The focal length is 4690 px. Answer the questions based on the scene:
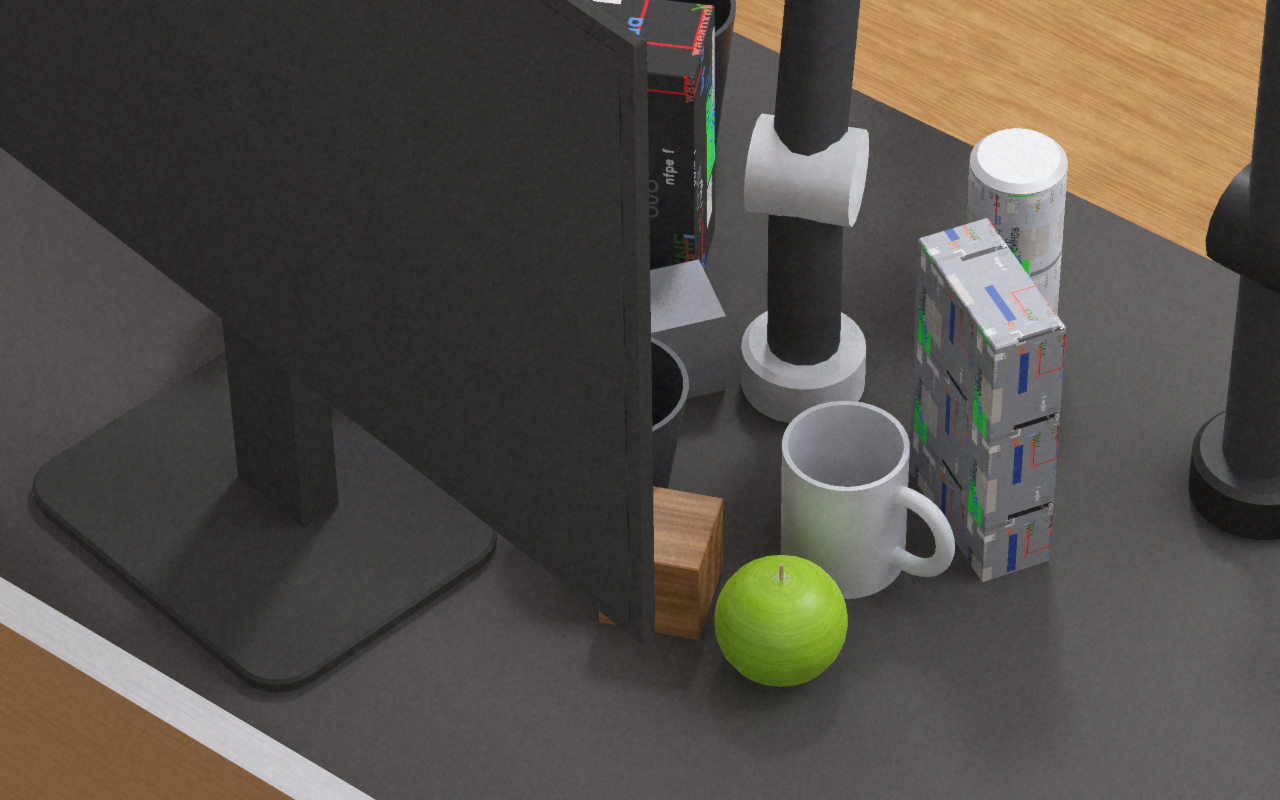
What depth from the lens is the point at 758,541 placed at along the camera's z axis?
2.52m

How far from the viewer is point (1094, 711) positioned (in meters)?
2.43

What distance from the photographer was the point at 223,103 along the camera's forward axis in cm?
232.2

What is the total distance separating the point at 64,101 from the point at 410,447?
0.910 feet

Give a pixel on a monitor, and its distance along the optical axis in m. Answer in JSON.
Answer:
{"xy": [365, 284], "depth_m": 2.305}

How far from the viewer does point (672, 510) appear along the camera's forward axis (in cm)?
246.5

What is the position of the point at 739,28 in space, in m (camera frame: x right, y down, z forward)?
(0.085, -0.316, 3.986)

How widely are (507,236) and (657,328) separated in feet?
1.29

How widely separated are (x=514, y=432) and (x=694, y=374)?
33.9 centimetres

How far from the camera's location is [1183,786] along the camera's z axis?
2.40 meters

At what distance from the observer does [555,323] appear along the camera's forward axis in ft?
7.16

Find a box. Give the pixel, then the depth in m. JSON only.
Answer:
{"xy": [986, 398], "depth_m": 2.412}

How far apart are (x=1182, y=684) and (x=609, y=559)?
359 millimetres

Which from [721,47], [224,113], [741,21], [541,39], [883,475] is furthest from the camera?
[741,21]

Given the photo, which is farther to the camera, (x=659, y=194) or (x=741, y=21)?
(x=741, y=21)

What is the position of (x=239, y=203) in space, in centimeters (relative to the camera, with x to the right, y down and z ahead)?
(-20.2, -9.9, 236.3)

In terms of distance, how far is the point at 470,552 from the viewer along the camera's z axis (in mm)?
2506

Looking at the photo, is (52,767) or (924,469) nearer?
(52,767)

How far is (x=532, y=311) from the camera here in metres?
2.19
